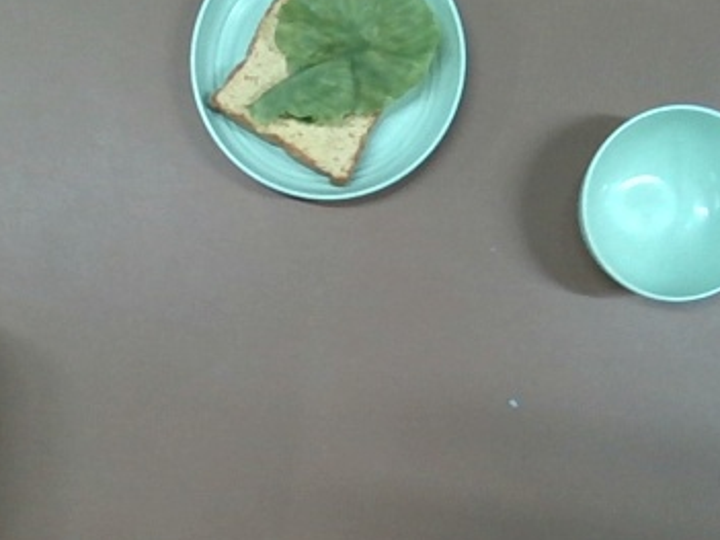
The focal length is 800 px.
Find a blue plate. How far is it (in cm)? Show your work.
Pixel: (411, 128)
Opposite edges: (191, 60), (464, 60)
Apparent size = 464 − 191 = 273 px
Real size ≈ 20.3 cm
Distance from the camera = focal length × real size / apparent size = 800 × 20.3 / 273 = 59.5 cm
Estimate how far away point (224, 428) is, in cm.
62.0
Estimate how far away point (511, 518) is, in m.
0.621
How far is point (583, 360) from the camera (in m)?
0.613
